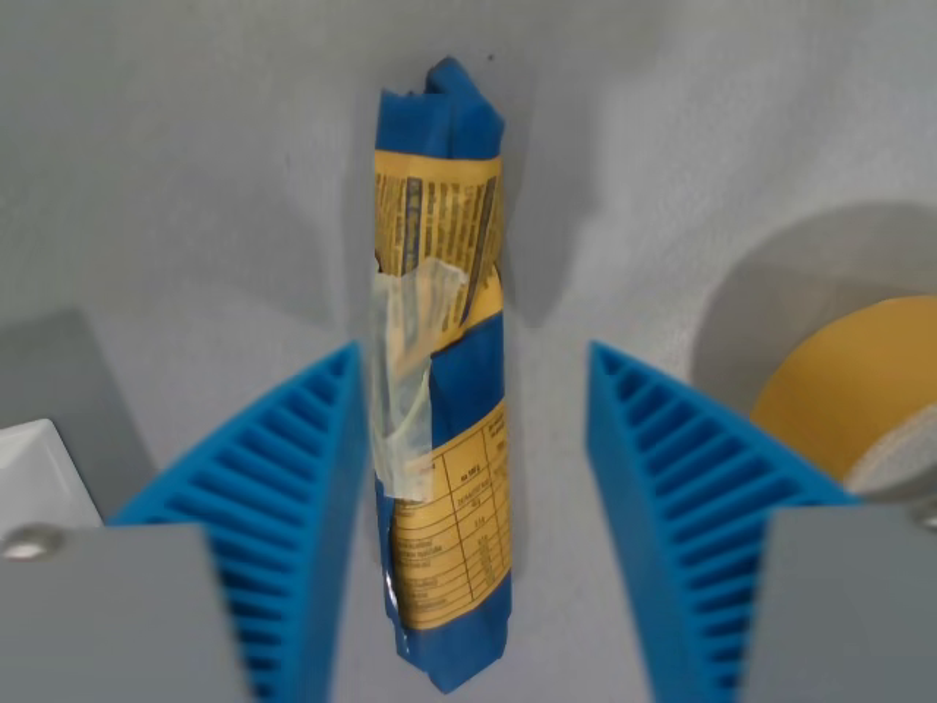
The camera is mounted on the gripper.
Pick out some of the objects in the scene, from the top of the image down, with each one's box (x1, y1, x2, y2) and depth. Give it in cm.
blue and yellow wrapper: [375, 59, 511, 693]; 21.5 cm
yellow tape roll: [751, 296, 937, 482]; 20.4 cm
white plastic box: [0, 419, 102, 538]; 22.6 cm

